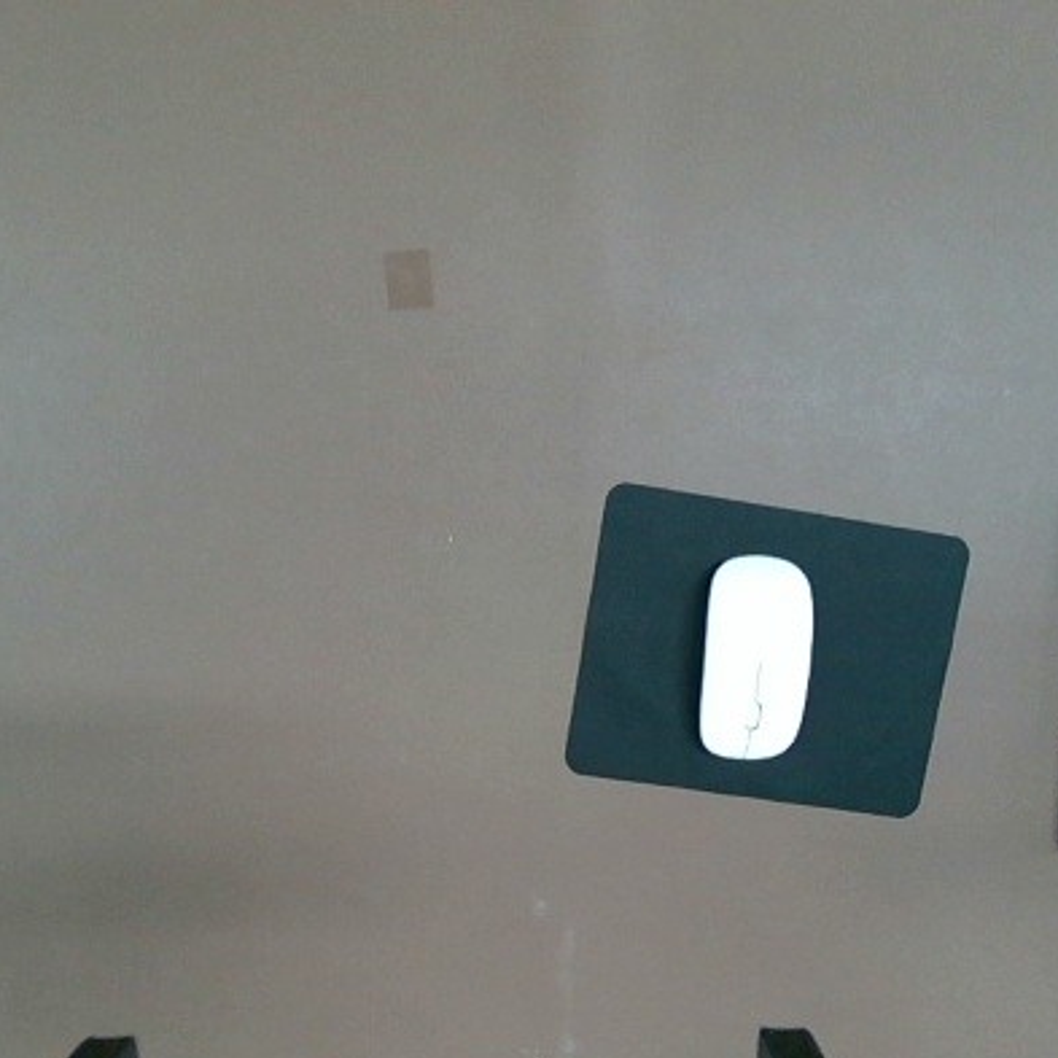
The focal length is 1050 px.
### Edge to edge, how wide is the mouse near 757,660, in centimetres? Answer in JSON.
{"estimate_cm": 6}

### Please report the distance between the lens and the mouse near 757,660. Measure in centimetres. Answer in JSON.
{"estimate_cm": 57}

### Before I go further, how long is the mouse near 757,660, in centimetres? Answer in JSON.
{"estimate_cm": 11}

